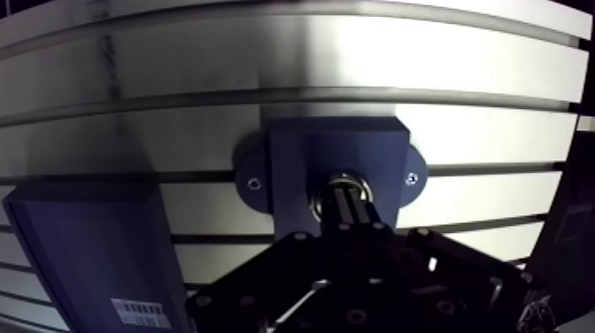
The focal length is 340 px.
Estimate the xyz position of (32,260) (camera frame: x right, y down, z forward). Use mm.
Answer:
(-203, 73, 210)

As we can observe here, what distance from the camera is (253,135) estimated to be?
0.197m

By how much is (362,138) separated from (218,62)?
8.8 centimetres

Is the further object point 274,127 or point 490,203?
point 490,203

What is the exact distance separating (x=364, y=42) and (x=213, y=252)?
0.173m

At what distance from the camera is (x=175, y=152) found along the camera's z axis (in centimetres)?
20.2

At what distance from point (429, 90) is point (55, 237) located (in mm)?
296

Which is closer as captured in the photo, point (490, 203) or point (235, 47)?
point (235, 47)

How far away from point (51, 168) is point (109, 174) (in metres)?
0.051

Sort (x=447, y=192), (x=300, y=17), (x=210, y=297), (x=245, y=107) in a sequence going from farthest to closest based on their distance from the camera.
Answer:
(x=447, y=192) > (x=245, y=107) > (x=300, y=17) > (x=210, y=297)

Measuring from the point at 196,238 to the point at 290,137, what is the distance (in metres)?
0.116

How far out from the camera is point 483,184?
0.706 feet

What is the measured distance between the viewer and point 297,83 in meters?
0.183

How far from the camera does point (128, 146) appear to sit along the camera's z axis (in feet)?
0.654

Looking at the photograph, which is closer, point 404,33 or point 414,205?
point 404,33

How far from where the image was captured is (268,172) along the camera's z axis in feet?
0.626

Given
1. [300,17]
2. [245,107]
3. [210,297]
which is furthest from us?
[245,107]

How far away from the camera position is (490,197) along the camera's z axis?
220 mm

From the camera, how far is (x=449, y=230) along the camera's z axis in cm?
23.7

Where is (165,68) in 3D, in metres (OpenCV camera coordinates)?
(-0.068, -0.057, 0.178)

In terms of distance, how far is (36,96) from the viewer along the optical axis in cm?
18.1

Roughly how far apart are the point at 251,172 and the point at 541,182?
0.743 ft

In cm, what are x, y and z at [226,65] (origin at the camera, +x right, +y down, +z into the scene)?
(-3.2, -5.7, 17.8)
